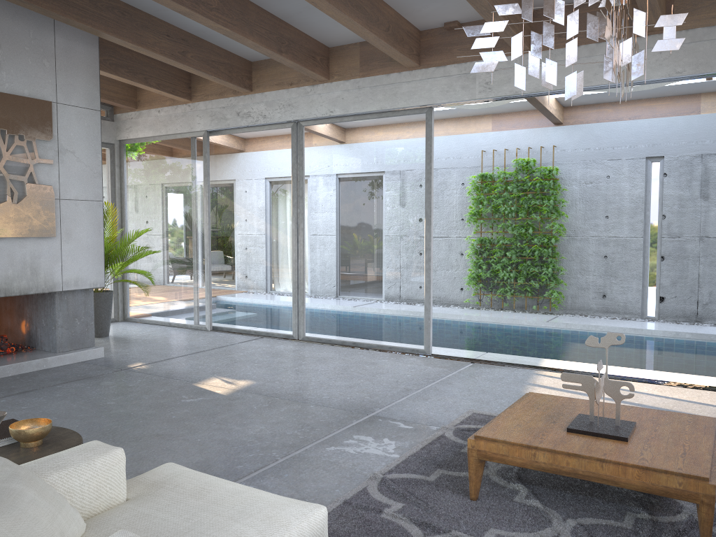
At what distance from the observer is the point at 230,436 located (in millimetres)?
4223

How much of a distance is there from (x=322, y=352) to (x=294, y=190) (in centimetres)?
209

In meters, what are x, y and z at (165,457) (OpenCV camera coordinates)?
(-1.19, 1.17, 3.84)

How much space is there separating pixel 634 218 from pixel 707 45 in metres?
4.62

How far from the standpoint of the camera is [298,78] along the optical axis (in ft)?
24.5

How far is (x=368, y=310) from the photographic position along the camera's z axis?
288 inches

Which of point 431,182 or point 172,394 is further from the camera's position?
point 431,182

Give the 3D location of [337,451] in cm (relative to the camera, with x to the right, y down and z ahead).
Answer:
(-13, 116, 394)

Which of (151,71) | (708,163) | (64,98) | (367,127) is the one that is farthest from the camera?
(708,163)

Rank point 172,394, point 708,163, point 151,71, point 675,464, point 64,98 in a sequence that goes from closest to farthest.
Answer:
point 675,464 → point 172,394 → point 64,98 → point 151,71 → point 708,163

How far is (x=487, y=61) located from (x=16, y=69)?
517cm

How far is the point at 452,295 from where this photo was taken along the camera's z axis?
36.7 ft

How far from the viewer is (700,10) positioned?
5.24m

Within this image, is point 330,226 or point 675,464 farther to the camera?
point 330,226

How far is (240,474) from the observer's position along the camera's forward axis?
3574 millimetres

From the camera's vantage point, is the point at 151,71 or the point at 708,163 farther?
the point at 708,163

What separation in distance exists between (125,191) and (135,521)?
7785mm

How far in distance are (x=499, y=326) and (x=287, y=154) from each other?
412 cm

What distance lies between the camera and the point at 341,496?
10.7 feet

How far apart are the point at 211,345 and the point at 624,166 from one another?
6.73m

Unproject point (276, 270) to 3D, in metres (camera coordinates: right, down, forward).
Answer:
(-1.05, 0.02, 8.00)

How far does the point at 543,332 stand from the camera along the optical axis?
347 inches

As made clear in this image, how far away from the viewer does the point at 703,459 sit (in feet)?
9.40
